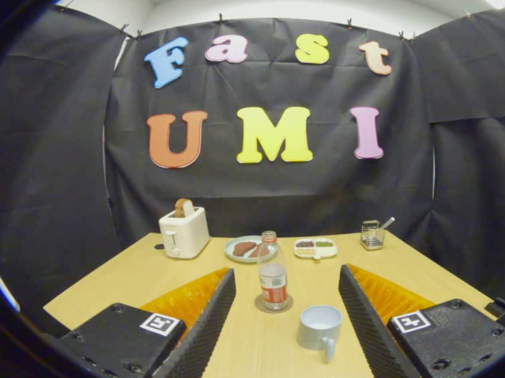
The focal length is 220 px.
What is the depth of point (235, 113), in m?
0.964
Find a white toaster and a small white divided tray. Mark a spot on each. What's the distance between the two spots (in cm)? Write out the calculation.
White toaster: pixel (183, 233), depth ≈ 66.6 cm
Small white divided tray: pixel (315, 248), depth ≈ 79.7 cm
Difference in the image plane ≈ 47.8 cm
Depth difference = 79.7 - 66.6 = 13.1 cm
Total distance = sqrt(difference in the image plane^2 + depth difference^2) = sqrt(47.8^2 + 13.1^2) = 49.6 cm
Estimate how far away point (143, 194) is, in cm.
92.5
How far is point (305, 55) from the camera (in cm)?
95.4
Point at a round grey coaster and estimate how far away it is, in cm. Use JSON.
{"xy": [274, 309], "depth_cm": 42.9}
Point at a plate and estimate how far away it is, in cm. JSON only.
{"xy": [249, 248], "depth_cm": 80.6}
